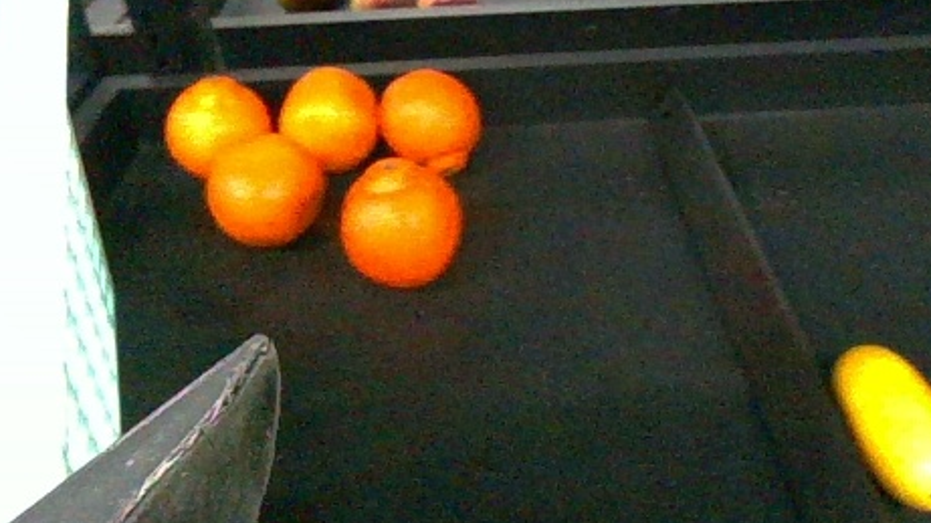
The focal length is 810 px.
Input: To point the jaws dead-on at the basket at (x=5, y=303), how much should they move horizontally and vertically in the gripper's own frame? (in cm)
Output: left by 13 cm, down by 4 cm
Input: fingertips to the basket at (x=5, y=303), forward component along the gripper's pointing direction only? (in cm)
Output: approx. 6 cm
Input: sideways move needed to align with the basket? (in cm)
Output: left by 13 cm
